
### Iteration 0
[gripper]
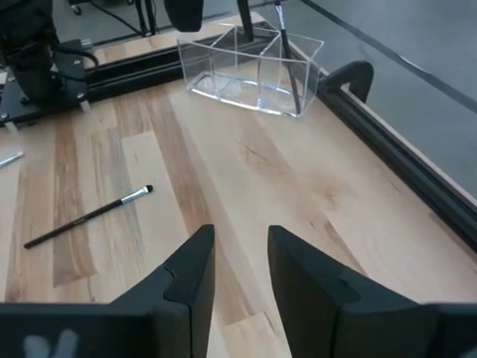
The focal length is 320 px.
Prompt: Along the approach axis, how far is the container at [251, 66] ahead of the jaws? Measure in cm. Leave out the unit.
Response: 32.4

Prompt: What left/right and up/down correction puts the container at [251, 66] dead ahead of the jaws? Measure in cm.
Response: right by 4.0; up by 4.8


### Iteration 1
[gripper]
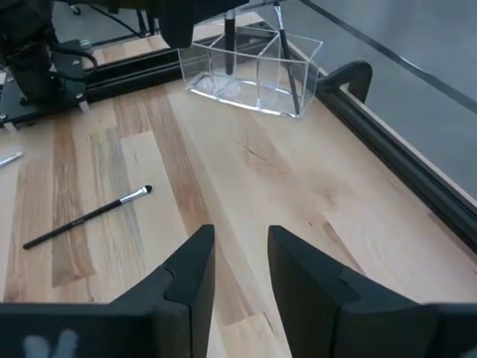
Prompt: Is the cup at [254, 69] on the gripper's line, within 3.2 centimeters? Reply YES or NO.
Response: NO

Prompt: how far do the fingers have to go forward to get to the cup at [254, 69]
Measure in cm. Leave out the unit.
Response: 32.5


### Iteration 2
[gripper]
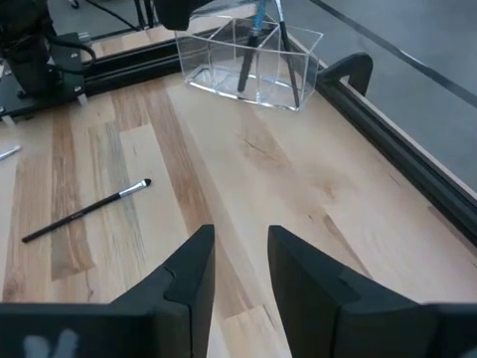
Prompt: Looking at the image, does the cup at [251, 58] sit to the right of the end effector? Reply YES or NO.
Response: YES

